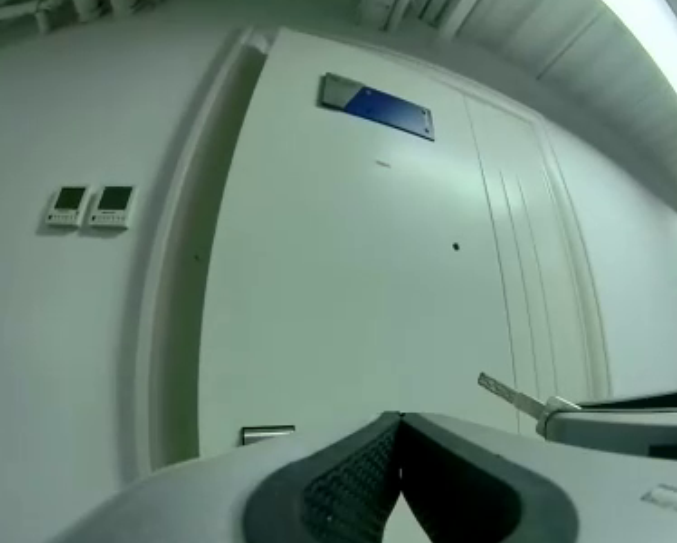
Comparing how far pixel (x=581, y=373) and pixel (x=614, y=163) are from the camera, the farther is pixel (x=614, y=163).
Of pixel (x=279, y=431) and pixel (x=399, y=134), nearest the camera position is pixel (x=279, y=431).
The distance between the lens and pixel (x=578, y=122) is 95.5 centimetres.
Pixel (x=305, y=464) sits 6.4 centimetres from the camera.
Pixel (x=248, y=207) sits 41.2 centimetres from the camera.
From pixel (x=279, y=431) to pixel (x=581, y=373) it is 71.7 centimetres.
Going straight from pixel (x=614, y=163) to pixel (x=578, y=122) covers 29.7 centimetres.
